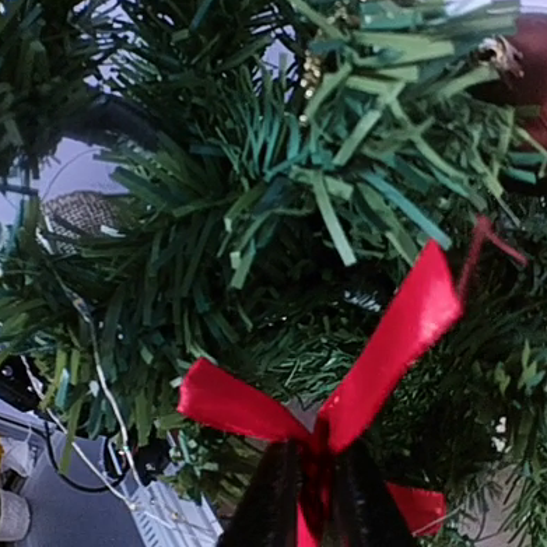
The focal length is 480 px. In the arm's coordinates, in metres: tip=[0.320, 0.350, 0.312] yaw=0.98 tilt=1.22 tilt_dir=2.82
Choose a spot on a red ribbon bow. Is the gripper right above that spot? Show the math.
Red ribbon bow: at (218, 400)
Spot straight below the gripper: (464, 485)
Gap right in the image: about -0.002 m
Gap up in the image: about 0.008 m
Image right, in the arm's axes = (cos(yaw), sin(yaw)) = (cos(0.98), sin(0.98)) = (0.557, 0.830)
Image up, in the arm's axes = (-sin(yaw), cos(yaw)) = (-0.830, 0.557)
Move = gap right * image right + gap up * image up = -0.002 * (0.557, 0.830) + 0.008 * (-0.830, 0.557) = (-0.008, 0.003) m
New position = tip + move = (0.320, 0.350) + (-0.008, 0.003) = (0.312, 0.353) m
Distance to move = sqrt((-0.008)^2 + 0.003^2) = 0.009 m
Lined up (within 0.02 m)? 0.009 < 0.02, so yes
